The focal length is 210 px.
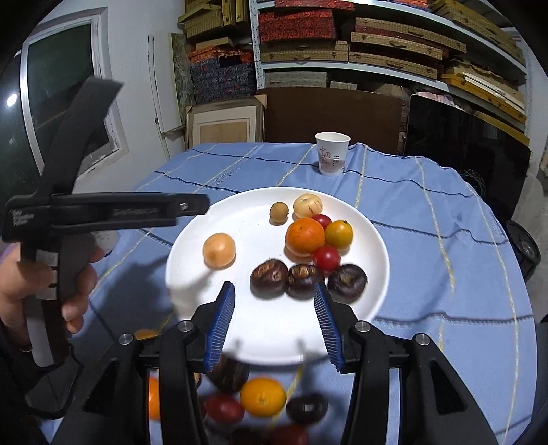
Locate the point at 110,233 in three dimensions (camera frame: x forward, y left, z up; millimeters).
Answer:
(291, 292, 0)

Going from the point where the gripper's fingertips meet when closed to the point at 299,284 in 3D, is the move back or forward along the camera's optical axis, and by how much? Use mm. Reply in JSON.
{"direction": "forward", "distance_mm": 76}

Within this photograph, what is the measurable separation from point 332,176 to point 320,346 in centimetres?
35.8

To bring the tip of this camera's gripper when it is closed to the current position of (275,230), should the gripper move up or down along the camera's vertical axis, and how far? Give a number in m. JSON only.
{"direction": "up", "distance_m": 0.041}

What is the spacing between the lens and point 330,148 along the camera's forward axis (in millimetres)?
384

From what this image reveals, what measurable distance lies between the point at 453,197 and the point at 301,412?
0.491m

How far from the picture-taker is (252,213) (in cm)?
31.6

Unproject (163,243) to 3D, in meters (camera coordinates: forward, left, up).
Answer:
(0.305, 0.180, -0.016)

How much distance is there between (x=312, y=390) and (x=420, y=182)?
1.511ft

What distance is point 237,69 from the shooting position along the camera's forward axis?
1.122 metres

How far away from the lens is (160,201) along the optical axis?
4.41 inches

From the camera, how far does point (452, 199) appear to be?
33.9 centimetres

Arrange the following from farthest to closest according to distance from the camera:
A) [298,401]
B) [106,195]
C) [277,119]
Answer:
[277,119]
[298,401]
[106,195]

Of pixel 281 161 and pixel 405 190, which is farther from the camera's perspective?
pixel 281 161

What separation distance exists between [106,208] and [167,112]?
158.7 cm

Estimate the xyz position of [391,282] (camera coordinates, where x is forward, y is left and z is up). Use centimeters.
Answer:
(22.4, -14.1, -5.9)

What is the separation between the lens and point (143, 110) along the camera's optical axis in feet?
3.387

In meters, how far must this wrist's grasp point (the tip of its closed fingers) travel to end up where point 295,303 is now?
0.092

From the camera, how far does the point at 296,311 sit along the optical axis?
0.204 meters

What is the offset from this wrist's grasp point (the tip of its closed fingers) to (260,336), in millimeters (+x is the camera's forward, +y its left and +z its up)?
(55, 15, -62)

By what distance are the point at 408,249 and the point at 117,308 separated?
0.417 m

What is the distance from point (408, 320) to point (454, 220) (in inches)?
9.75

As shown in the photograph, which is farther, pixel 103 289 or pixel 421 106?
pixel 421 106

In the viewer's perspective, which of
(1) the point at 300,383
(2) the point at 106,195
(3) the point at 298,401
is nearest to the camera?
(2) the point at 106,195

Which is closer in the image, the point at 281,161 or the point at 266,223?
the point at 266,223

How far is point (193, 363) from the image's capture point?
0.060m

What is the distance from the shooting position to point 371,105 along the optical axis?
0.945 meters
